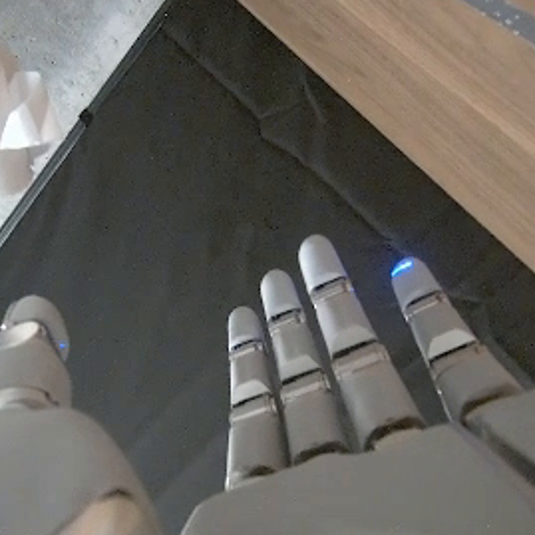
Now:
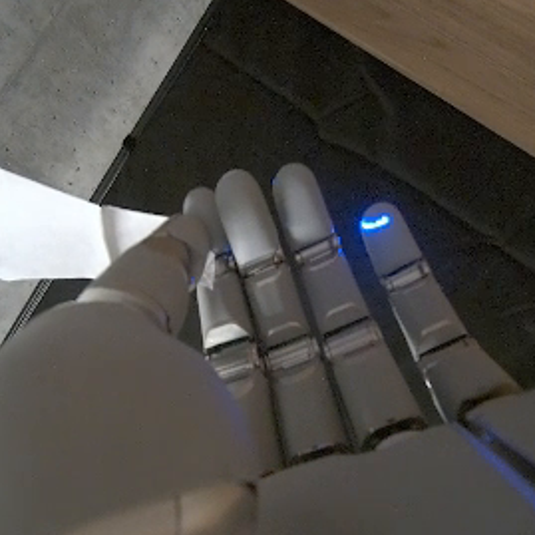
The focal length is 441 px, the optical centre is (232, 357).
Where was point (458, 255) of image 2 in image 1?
[364, 253]
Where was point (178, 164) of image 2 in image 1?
[132, 144]
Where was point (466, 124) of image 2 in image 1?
[381, 141]
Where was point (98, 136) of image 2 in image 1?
[55, 106]
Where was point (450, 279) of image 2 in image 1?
[356, 273]
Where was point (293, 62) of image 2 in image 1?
[243, 62]
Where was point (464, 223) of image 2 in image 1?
[371, 227]
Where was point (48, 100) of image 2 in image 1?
hidden
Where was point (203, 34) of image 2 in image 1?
[163, 20]
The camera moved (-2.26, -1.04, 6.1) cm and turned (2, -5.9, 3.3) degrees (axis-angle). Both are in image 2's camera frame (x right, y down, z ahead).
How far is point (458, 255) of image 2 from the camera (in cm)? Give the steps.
In image 1: (364, 253)
Lens distortion: small, but non-square pixels can throw off triangulation
Depth by eye ≈ 42.2 cm
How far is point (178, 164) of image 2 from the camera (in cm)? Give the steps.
In image 1: (132, 144)
Lens distortion: small, but non-square pixels can throw off triangulation
Depth by eye ≈ 73.0 cm
